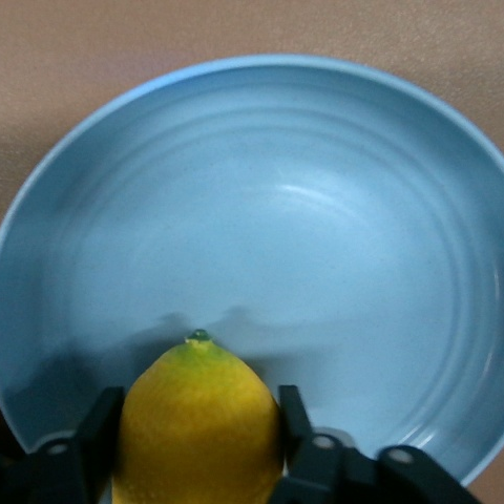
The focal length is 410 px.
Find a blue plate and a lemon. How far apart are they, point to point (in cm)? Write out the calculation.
Blue plate: at (301, 207), depth ≈ 14.6 cm
Lemon: at (201, 443), depth ≈ 11.7 cm
Difference across the image ≈ 8.0 cm
Depth difference = 14.6 - 11.7 = 2.9 cm
Total distance = sqrt(difference across the image^2 + depth difference^2) = sqrt(8.0^2 + 2.9^2) = 8.5 cm
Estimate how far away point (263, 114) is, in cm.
13.2
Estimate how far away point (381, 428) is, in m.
0.171
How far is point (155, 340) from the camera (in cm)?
16.2
